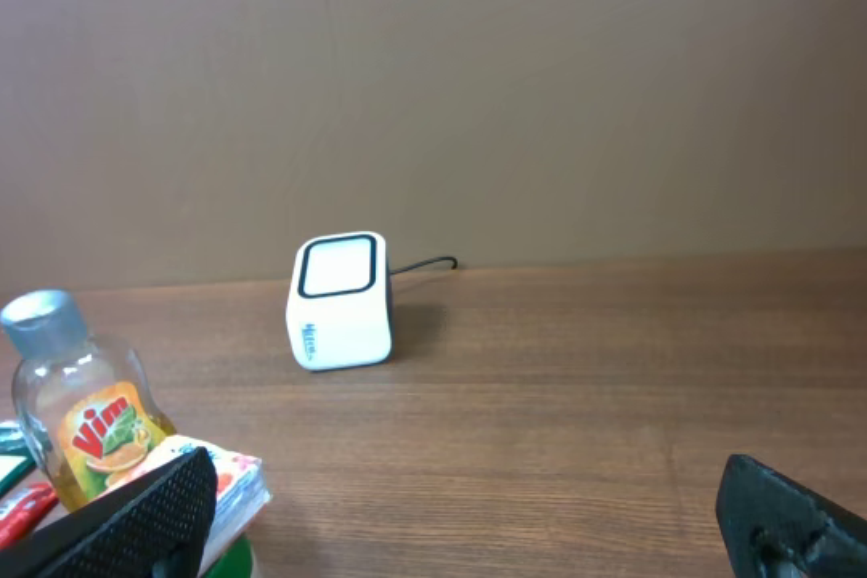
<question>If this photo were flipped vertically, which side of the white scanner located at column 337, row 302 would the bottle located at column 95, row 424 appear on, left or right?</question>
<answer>Left.</answer>
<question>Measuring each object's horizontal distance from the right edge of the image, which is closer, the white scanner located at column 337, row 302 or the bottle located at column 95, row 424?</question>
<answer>The white scanner.</answer>
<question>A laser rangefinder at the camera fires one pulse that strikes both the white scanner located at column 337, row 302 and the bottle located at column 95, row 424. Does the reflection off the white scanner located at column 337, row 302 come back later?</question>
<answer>Yes.</answer>
